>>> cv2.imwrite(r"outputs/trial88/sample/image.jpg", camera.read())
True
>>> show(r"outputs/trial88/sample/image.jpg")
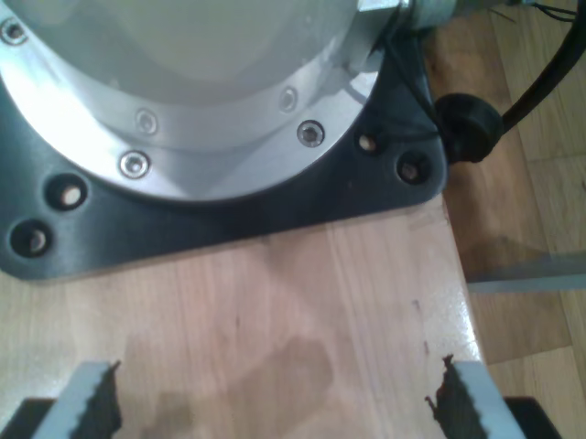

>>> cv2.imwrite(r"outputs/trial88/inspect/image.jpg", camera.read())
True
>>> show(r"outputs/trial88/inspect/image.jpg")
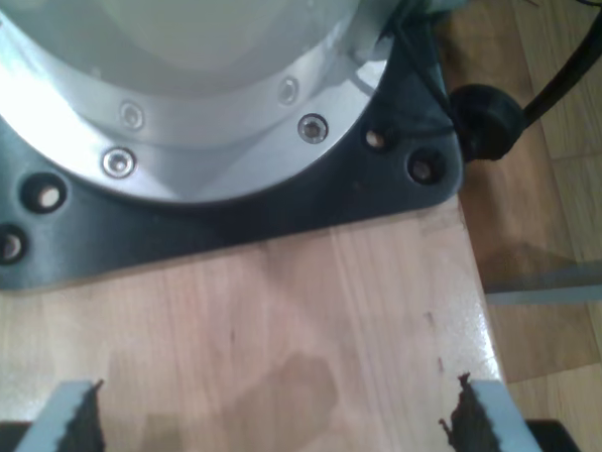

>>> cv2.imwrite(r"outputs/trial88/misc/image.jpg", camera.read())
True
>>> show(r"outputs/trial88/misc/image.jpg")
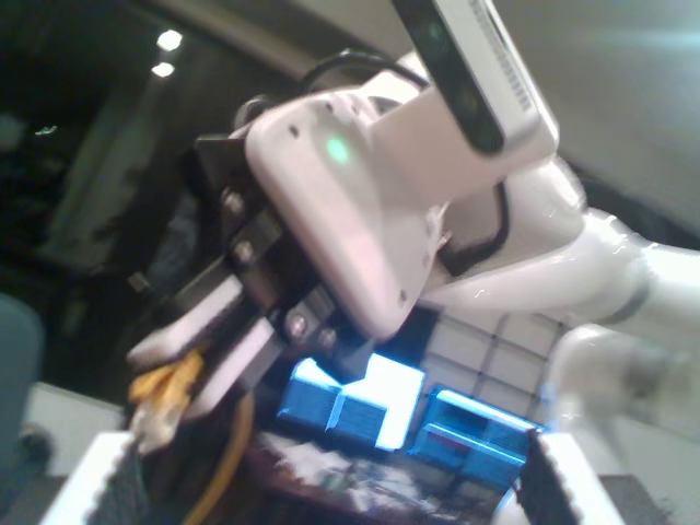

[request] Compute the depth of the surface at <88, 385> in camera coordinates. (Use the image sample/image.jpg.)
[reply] The surface at <88, 385> sits about 0.113 m away.
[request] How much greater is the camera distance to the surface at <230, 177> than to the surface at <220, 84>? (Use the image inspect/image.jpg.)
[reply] by 0.060 m
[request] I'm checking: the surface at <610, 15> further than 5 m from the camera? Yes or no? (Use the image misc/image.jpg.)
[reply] no
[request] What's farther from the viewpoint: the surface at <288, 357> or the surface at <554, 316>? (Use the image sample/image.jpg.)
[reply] The surface at <554, 316> is farther.
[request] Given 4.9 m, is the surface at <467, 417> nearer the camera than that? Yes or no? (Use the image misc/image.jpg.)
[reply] yes
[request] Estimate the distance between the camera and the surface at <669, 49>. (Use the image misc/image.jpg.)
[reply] It's about 2.049 m away.
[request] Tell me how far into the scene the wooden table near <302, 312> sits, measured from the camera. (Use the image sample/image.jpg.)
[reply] About 0.185 m from the camera.
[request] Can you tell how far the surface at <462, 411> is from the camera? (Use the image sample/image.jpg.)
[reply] I'd say 0.114 m.
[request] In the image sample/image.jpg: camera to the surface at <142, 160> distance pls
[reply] Its depth is about 0.148 m.
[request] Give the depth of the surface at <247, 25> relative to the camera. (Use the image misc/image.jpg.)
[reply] Approximately 1.974 m.
